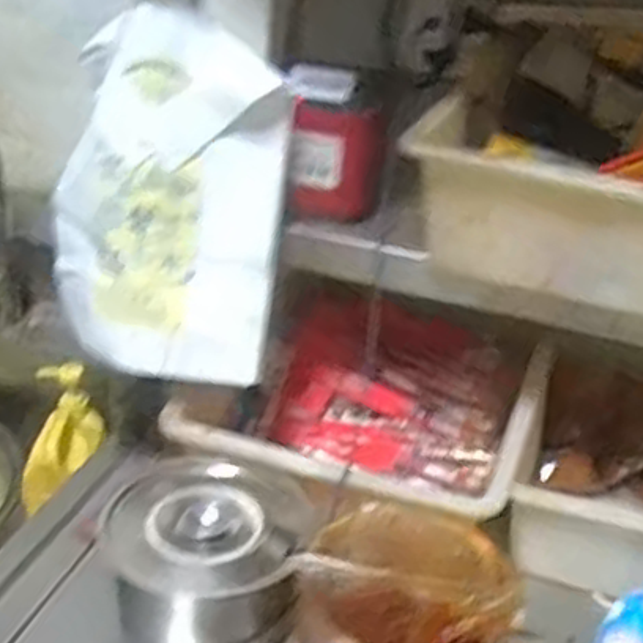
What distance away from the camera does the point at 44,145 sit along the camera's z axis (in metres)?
1.356

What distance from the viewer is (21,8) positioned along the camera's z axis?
1.293 meters

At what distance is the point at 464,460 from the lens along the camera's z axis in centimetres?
106.9

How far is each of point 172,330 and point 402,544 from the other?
278 mm

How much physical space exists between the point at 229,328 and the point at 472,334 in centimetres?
37.0

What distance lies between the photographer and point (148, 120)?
846mm

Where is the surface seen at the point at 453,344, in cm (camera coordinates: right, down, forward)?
(15.5, 2.7, 116.1)

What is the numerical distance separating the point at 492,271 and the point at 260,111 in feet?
0.766

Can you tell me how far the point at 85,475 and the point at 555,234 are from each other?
566 millimetres

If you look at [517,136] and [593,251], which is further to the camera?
[517,136]

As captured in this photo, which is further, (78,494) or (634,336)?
(78,494)

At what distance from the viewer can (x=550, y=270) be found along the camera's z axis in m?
0.811

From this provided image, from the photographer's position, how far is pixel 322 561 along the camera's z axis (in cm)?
79.2

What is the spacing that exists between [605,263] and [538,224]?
0.216 feet

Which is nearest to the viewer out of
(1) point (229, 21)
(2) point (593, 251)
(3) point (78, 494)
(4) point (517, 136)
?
(2) point (593, 251)

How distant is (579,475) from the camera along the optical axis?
1091 mm

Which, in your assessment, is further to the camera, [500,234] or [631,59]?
[631,59]

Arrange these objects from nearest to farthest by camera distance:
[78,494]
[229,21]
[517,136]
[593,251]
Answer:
1. [593,251]
2. [517,136]
3. [78,494]
4. [229,21]

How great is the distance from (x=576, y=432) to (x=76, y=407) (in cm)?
59.6

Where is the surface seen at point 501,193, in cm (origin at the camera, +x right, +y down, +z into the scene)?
(13.9, -9.9, 76.6)

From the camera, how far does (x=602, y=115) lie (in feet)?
3.167

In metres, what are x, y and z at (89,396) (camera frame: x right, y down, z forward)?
(-0.288, 0.094, 1.247)

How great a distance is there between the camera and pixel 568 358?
3.801 ft
